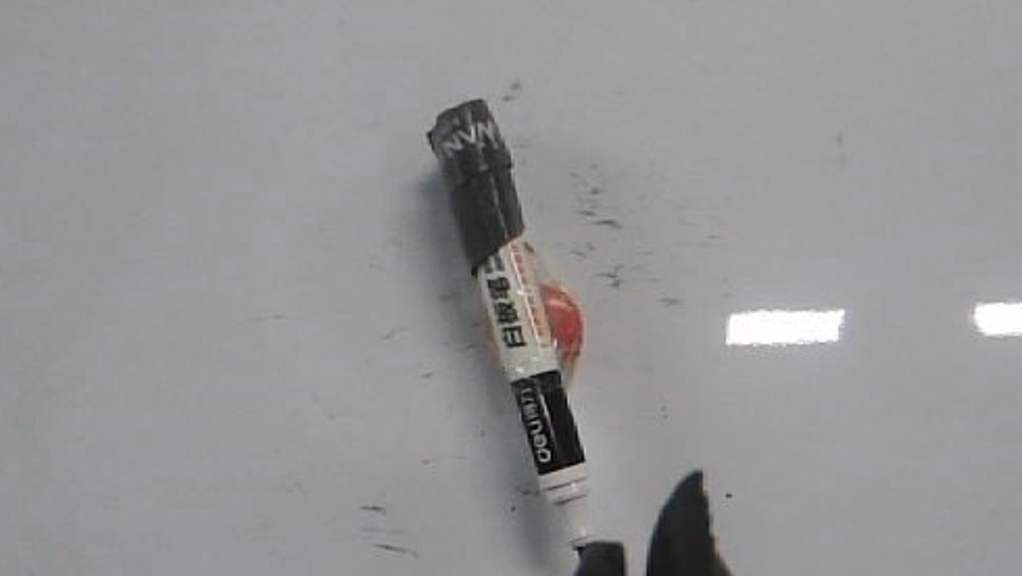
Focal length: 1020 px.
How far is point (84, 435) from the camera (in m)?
0.32
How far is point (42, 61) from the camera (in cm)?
32.2
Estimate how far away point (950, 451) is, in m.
0.31
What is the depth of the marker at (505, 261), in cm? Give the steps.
Actual size ≈ 12.5 cm
Endpoints: (456, 107), (588, 519)
Size in pixels = √((588 - 456)² + (519 - 107)²) = 433 px
Distance = focal length × actual size / size in pixels = 1020 × 12.5 / 433 = 29.4 cm
